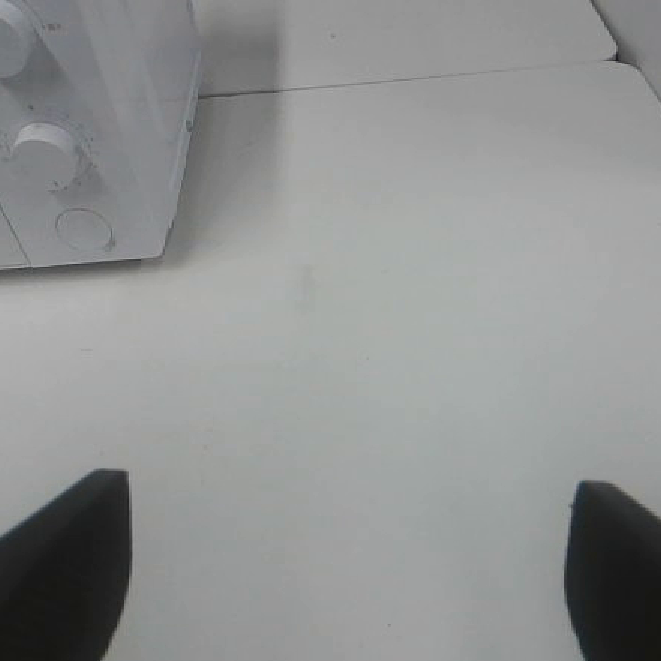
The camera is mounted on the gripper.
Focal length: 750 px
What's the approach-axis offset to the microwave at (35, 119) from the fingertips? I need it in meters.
That'd be 0.37 meters.
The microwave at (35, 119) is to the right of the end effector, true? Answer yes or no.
no
